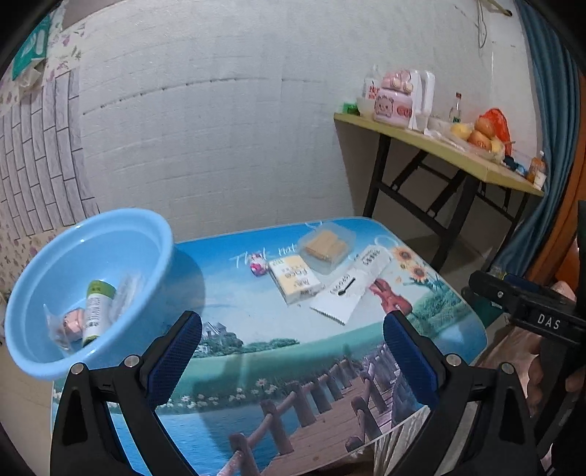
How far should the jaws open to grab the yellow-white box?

1.9 inches

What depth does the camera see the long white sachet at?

10.6 inches

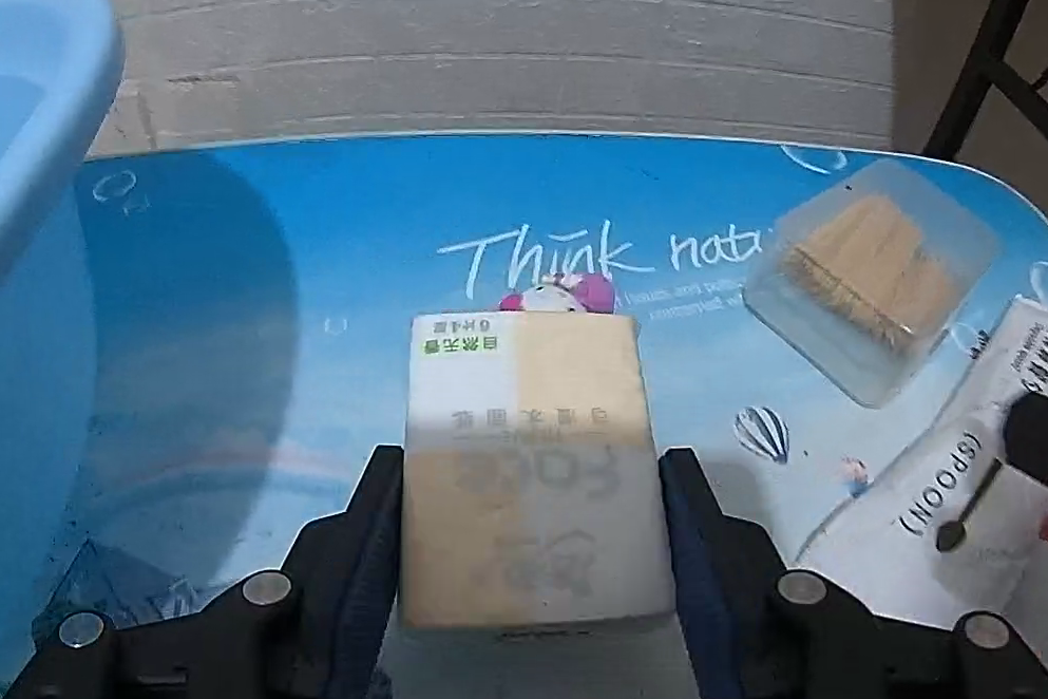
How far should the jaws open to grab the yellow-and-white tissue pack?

1.8 inches

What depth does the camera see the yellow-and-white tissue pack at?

4.4 inches

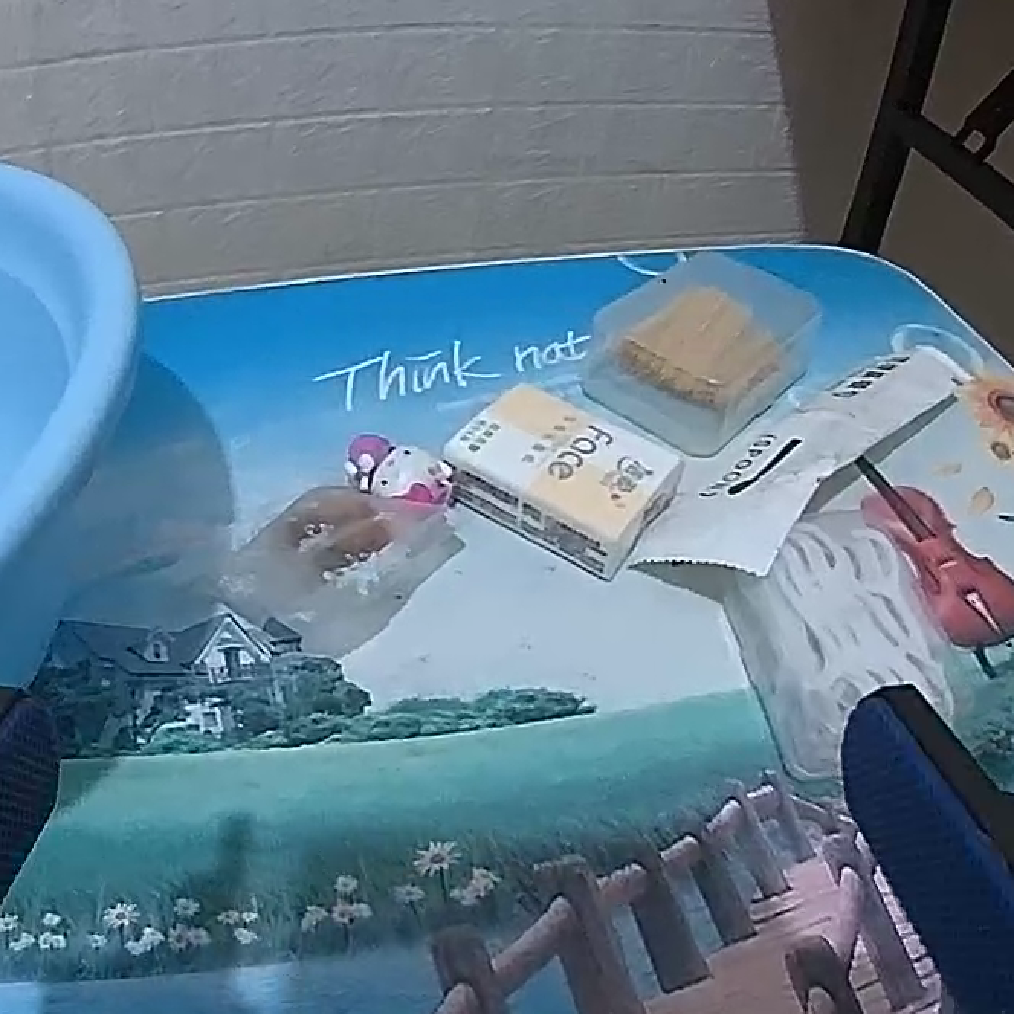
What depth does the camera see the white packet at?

10.9 inches

